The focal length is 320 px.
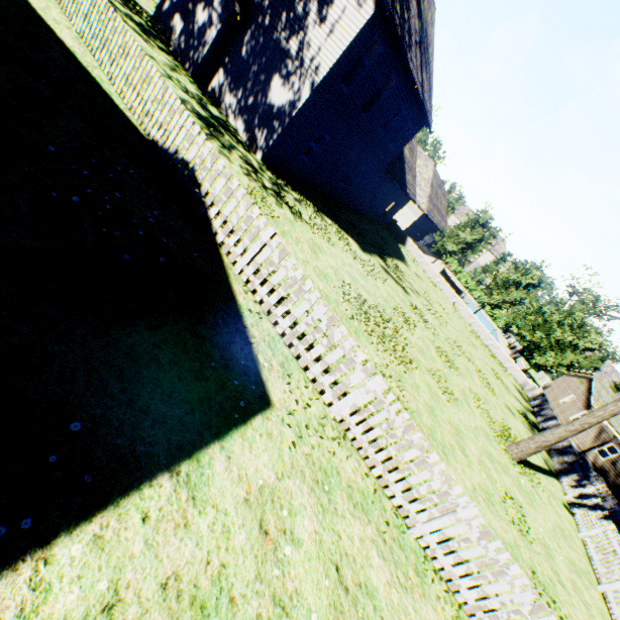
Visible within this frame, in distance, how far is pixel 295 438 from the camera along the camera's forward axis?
516 centimetres

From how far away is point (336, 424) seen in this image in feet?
20.2

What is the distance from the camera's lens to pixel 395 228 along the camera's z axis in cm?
3301

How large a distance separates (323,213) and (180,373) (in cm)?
1353

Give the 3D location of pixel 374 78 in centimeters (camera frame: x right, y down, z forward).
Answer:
(279, -1005, 1402)

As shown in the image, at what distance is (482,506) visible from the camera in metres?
8.37

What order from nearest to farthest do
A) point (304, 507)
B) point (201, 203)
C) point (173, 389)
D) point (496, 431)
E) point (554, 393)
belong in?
1. point (173, 389)
2. point (304, 507)
3. point (201, 203)
4. point (496, 431)
5. point (554, 393)

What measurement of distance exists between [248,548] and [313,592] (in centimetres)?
101

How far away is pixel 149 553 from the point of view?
2.96 meters

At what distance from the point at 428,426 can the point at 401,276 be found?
524 inches

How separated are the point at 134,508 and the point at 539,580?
10.1 m

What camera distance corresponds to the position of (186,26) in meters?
14.5

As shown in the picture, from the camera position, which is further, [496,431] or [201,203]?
[496,431]

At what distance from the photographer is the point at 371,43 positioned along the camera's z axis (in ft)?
42.1

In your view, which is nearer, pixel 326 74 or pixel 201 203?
pixel 201 203

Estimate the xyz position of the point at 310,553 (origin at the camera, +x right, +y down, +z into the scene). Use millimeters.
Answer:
(9, 3093, 4091)

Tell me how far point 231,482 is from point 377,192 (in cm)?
2642

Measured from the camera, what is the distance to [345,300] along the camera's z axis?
10649 millimetres

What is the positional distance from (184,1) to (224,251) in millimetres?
16049

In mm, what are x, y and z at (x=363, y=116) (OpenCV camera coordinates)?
(2599, -9426, 15764)

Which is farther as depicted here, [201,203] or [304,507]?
[201,203]

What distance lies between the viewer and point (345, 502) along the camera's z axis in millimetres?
5072

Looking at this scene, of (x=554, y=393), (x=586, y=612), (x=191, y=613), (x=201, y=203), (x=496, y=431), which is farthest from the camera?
(x=554, y=393)
